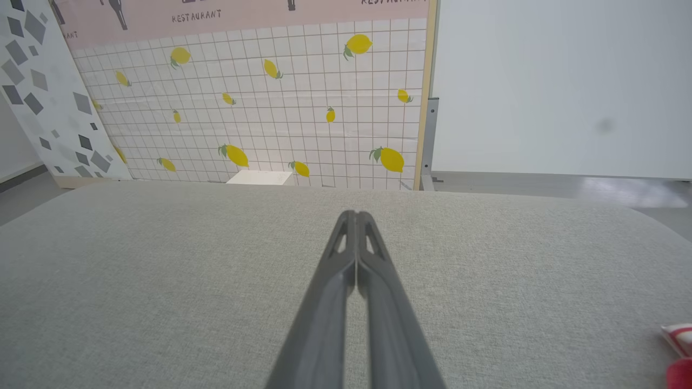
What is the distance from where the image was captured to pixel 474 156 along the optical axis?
1050 mm

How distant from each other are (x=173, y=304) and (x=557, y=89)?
1167mm

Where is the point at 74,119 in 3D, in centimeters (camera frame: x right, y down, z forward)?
(-116.3, -31.2, 108.9)

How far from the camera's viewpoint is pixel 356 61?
79.5 centimetres

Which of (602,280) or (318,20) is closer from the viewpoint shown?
(602,280)

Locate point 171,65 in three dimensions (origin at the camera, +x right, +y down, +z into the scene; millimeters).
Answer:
(-598, -431, 892)

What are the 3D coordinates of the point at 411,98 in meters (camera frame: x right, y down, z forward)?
(0.195, -0.287, 0.820)

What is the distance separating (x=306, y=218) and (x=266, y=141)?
0.690m

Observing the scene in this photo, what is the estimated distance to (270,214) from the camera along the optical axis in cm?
38.6

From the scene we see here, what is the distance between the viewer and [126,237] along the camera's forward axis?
350mm

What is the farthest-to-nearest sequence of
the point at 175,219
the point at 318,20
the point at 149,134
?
1. the point at 149,134
2. the point at 318,20
3. the point at 175,219

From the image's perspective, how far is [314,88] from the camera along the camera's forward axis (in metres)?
0.856

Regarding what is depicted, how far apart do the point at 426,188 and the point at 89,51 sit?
131.5 cm

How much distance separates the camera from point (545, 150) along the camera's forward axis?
99.2cm

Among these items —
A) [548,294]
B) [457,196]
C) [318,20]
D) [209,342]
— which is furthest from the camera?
[318,20]

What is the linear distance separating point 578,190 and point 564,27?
0.616 metres

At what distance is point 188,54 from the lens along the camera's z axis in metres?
0.863

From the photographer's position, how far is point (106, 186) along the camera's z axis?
0.530m

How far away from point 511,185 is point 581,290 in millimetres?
956

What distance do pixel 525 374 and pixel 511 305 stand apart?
0.060m

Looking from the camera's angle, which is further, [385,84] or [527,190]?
[527,190]

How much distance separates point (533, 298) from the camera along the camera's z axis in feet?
0.797

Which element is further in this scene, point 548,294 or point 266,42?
point 266,42
